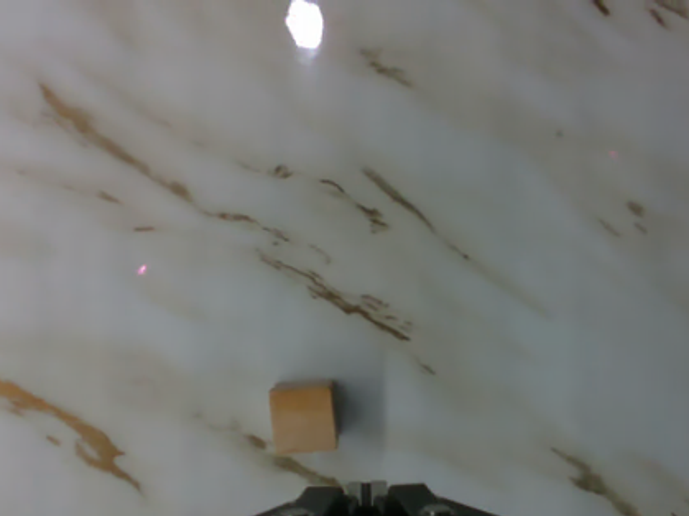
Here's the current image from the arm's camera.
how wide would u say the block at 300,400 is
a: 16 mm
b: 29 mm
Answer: b
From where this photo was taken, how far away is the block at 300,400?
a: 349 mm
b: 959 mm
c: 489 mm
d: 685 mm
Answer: a
